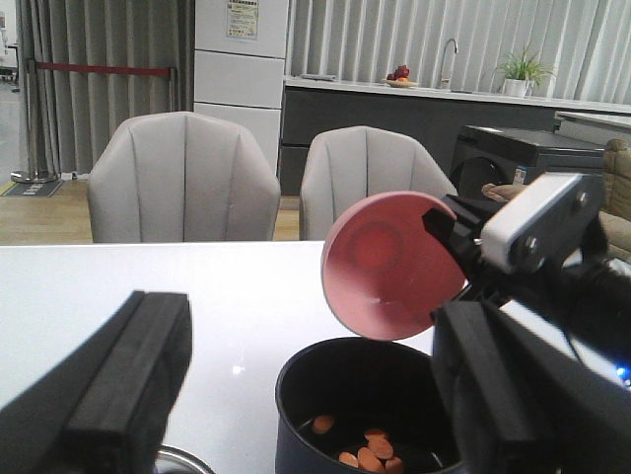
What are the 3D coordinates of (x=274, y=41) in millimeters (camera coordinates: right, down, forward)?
(-257, -1065, 2992)

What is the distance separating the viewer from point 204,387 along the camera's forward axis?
1.707ft

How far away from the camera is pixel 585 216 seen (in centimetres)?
28.3

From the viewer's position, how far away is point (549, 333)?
698mm

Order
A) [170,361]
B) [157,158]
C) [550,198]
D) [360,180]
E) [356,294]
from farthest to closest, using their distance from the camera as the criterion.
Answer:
[360,180] → [157,158] → [356,294] → [550,198] → [170,361]

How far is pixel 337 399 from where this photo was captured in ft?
1.598

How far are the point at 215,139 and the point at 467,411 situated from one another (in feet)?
4.276

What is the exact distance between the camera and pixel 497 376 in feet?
0.263

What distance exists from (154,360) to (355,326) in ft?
1.116

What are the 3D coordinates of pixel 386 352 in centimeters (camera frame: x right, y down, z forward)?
(6.8, 13.2, 46.6)

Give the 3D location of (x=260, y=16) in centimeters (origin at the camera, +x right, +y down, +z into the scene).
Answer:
(-33.5, -119.9, 293.9)

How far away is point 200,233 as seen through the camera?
4.403 ft

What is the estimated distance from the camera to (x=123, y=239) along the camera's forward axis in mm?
1227

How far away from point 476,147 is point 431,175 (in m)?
1.017

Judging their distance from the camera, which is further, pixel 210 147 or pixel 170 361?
pixel 210 147

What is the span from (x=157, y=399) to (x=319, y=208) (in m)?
1.240

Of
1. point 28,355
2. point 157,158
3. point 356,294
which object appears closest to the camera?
point 356,294

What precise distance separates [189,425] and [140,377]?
44.2cm

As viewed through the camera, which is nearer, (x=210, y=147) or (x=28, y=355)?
(x=28, y=355)

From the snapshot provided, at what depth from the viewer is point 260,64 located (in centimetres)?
300.9

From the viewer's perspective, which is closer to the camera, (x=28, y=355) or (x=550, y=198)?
(x=550, y=198)

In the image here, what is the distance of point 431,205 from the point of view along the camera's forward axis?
39.7 centimetres

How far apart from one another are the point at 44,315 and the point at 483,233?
0.571 metres
